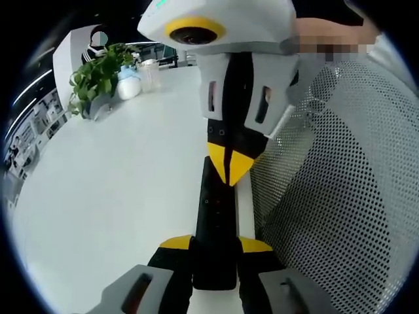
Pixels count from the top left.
Find the depth of the remote @ (x=214, y=222). In cm, please.
That's 11.6 cm.

Find the depth of the table @ (x=118, y=190). In cm, please.
That's 15.8 cm.

Find the depth of the spot at pixel (x=116, y=137). In cm, please.
That's 25.0 cm.

Find the depth of the spot at pixel (x=138, y=240). In cm, please.
That's 11.7 cm.

Find the depth of the spot at pixel (x=150, y=215). In cm, please.
That's 13.8 cm.

Find the depth of the spot at pixel (x=120, y=253). In cm, please.
That's 10.4 cm.

If you measured from the camera, would the spot at pixel (x=256, y=75) or the spot at pixel (x=162, y=232) be closer?
The spot at pixel (x=256, y=75), it seems.

The spot at pixel (x=268, y=106) — depth? In cm, please.
The camera is 8.6 cm from the spot at pixel (x=268, y=106).

